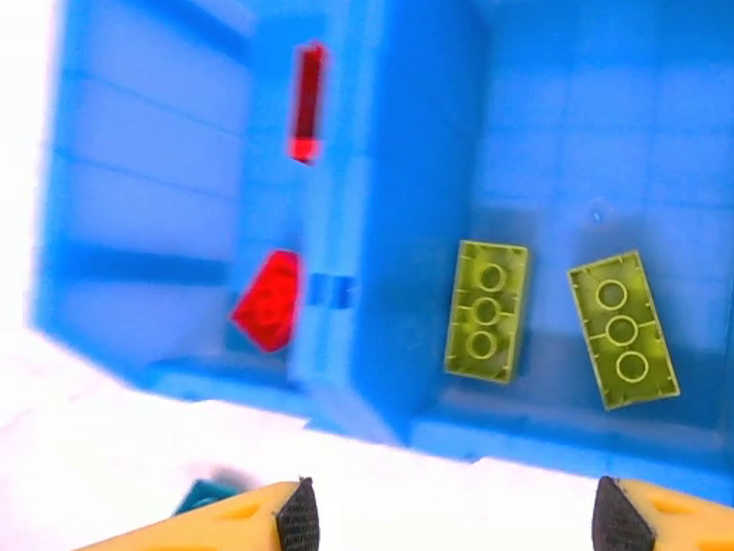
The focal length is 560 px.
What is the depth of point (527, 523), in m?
0.279
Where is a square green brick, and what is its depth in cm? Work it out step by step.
Location: (618, 320)
Opposite edges: (601, 260), (643, 401)
Apparent size = √((643 − 601)² + (401 − 260)²) = 147 px
Real size ≈ 6.4 cm
Depth = focal length × real size ÷ apparent size = 560 × 6.4 ÷ 147 = 24.4 cm
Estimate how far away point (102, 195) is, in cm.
25.7
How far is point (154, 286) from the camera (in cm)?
28.8
